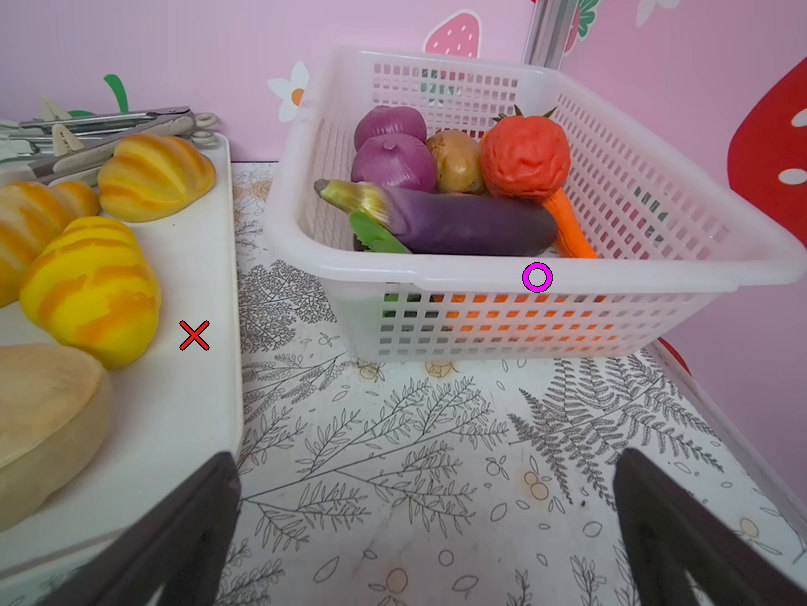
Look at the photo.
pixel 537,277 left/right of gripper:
right
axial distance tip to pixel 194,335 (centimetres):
12.1
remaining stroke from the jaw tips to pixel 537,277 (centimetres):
6.9
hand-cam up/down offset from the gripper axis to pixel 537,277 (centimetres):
up by 1.2
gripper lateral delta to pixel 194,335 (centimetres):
left by 13.4
